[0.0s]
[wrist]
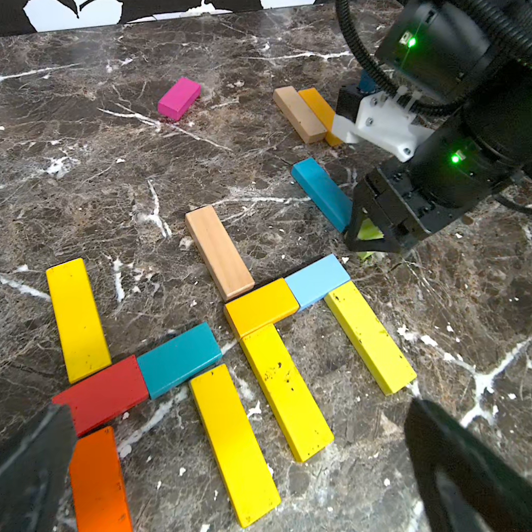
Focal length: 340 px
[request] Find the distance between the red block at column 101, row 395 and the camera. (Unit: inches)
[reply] 9.5 inches.
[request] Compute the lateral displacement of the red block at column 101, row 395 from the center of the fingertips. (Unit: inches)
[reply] Left 3.7 inches.
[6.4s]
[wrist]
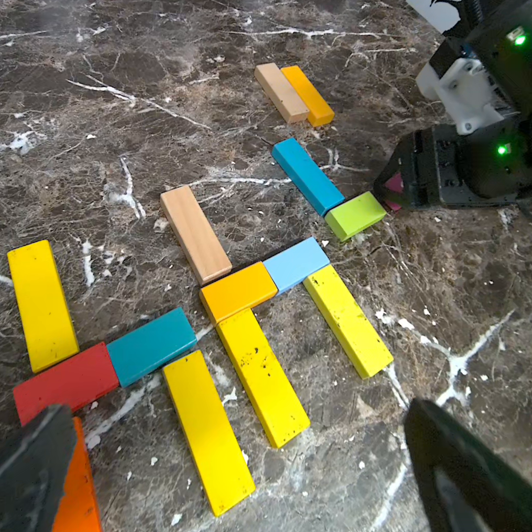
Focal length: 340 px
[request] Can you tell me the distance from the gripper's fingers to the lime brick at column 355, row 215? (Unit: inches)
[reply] 11.3 inches.
